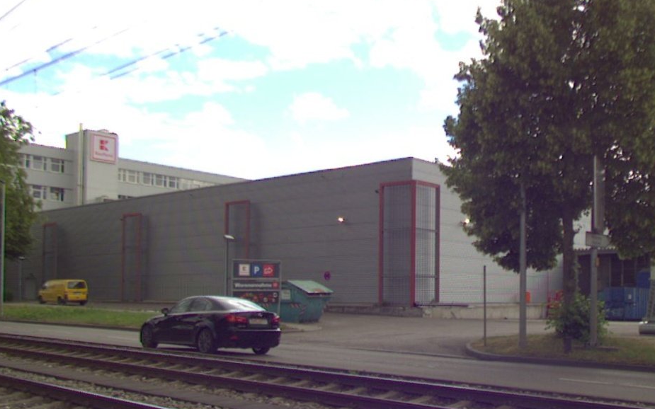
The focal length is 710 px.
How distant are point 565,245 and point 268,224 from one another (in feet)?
115

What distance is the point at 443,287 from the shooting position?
44741 mm

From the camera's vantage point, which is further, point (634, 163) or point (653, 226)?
point (653, 226)

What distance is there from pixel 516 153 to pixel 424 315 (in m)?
24.6

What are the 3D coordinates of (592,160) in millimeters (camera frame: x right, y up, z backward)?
(6577, 1068, -17095)

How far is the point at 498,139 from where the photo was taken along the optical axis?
17.6 meters

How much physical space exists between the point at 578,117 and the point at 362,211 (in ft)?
93.9

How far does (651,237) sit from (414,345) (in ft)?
24.4

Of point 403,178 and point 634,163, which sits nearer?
point 634,163

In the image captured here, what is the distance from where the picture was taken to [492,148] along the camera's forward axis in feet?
61.2

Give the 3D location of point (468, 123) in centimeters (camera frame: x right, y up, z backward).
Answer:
(392, 218, -1953)

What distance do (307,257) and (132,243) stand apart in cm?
2141

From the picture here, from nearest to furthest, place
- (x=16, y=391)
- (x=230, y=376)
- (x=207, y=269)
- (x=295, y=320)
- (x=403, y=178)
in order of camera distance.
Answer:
(x=16, y=391), (x=230, y=376), (x=295, y=320), (x=403, y=178), (x=207, y=269)

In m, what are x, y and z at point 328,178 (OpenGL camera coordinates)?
(0.18, 1.65, -48.14)

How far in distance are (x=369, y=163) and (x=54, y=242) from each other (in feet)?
135

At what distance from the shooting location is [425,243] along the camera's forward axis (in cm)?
4305

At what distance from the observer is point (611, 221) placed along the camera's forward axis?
1810 centimetres

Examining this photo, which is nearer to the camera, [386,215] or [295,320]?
[295,320]

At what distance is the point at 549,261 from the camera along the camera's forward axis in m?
19.6

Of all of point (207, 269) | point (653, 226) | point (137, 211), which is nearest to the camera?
point (653, 226)

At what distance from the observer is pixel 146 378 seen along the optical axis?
11.8 metres

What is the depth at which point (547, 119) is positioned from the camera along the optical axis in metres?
17.8

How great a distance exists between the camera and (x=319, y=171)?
48830 millimetres
